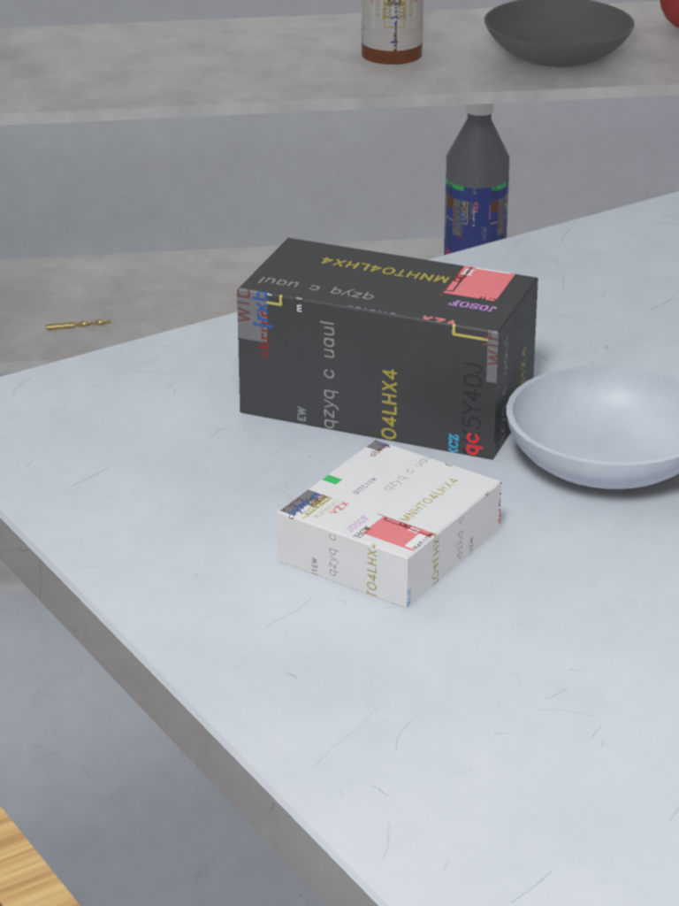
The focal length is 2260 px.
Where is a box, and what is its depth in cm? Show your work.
Pixel: (385, 345)
Edges: (238, 324), (533, 371)
Apparent size = √((533 − 238)² + (371 − 324)²) = 299 px
Physical size ≈ 15.5 cm
Depth = focal length × physical size / apparent size = 2260 × 15.5 / 299 = 117.2 cm
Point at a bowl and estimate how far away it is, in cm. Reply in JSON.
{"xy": [599, 425], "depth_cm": 115.8}
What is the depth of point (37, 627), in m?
2.424
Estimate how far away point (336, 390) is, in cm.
115.0
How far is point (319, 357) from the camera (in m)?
1.144
